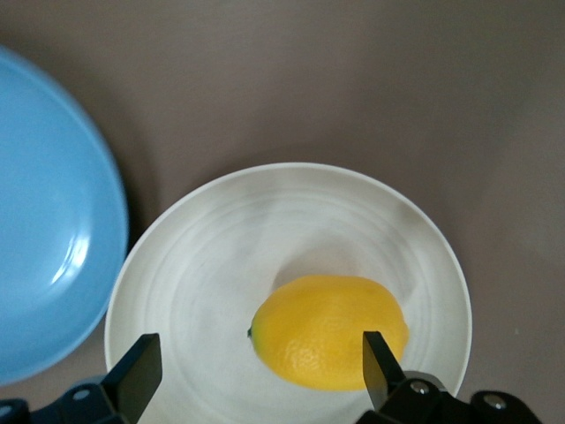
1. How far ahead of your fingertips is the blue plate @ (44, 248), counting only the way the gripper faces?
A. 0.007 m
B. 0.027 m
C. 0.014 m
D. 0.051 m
D
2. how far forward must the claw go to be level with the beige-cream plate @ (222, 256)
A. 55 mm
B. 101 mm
A
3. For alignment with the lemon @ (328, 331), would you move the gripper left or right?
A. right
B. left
A
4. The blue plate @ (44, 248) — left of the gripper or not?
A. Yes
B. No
A
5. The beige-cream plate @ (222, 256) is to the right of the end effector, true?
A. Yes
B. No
B
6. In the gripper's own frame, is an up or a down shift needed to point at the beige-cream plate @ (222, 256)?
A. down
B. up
B
